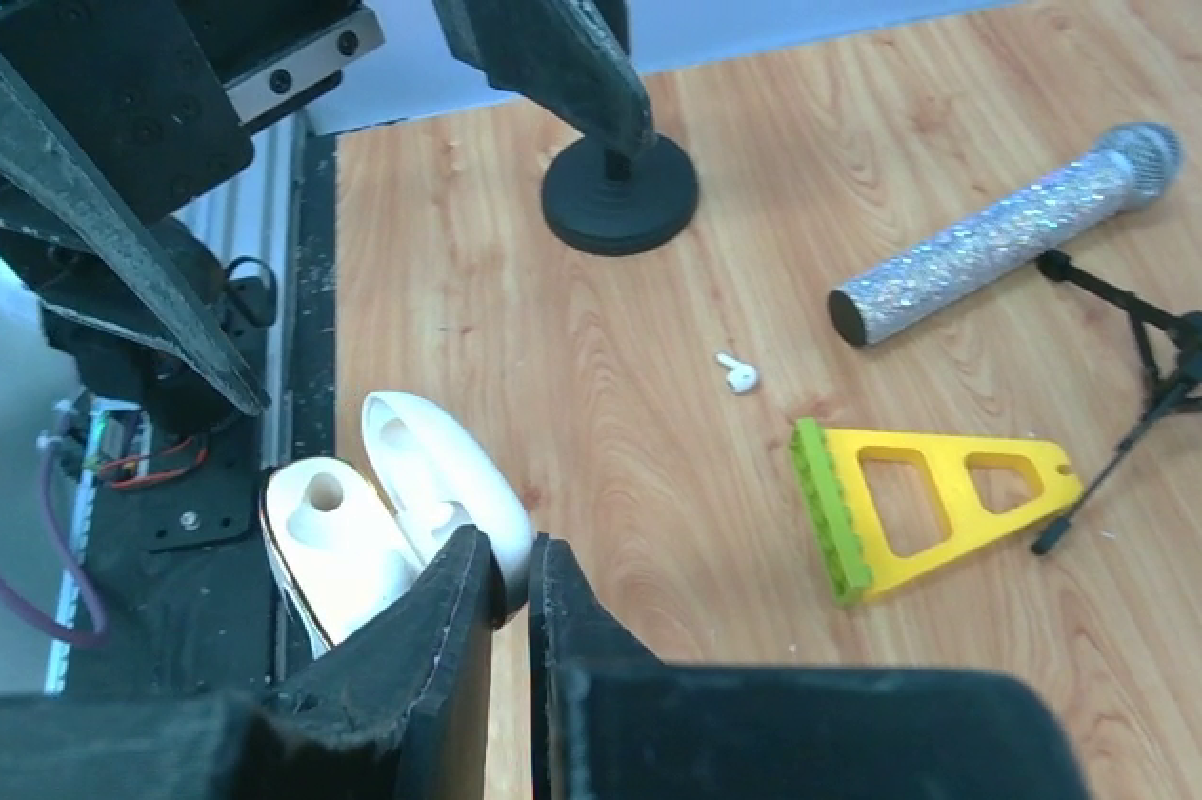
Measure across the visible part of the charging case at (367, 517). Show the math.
Real span ~ 4.6 cm
Opposite edges: (268, 542), (508, 484)
Span in pixels = sqrt((508 - 268)**2 + (542 - 484)**2) = 247 px
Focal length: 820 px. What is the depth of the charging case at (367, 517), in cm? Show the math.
Depth = focal length * real span / span in pixels = 820 * 4.6 / 247 = 15.3 cm
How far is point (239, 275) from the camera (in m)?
0.584
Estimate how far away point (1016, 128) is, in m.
0.557
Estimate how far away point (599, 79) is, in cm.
16.1
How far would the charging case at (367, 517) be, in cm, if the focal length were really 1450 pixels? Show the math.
Depth = focal length * real span / span in pixels = 1450 * 4.6 / 247 = 27.0 cm
